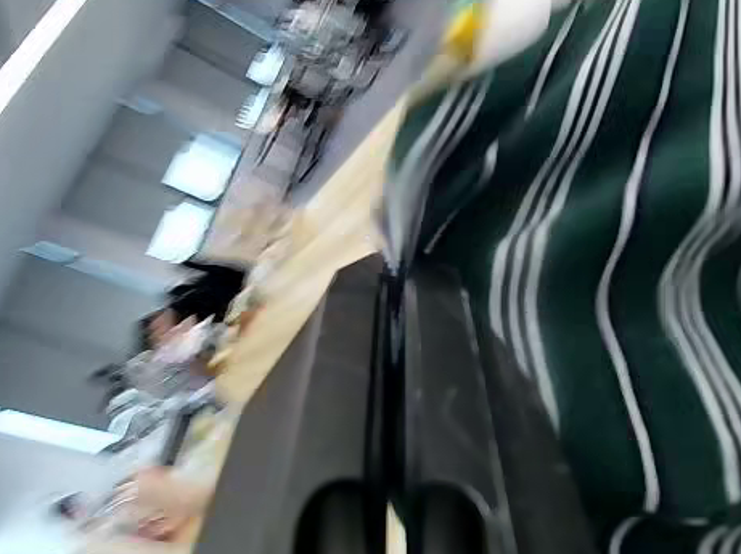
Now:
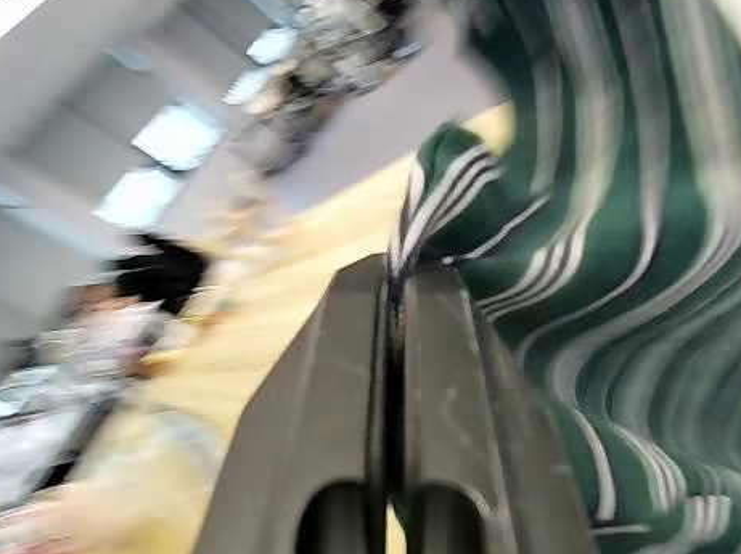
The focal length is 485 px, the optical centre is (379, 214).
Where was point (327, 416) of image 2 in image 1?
on the gripper
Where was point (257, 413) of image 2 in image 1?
on the gripper
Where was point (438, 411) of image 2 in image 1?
on the gripper
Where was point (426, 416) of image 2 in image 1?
on the gripper
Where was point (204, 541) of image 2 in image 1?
on the gripper
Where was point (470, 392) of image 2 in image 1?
on the gripper
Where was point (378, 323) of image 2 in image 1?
on the gripper
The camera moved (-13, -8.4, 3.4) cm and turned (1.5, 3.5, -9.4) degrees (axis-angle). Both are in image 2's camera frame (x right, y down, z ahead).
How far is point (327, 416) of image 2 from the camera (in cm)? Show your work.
Match in image 1: it moves with the camera, so can't triangulate
Depth: about 5.9 cm
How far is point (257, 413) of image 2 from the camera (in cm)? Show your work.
Match in image 1: it moves with the camera, so can't triangulate
Depth: about 6.1 cm
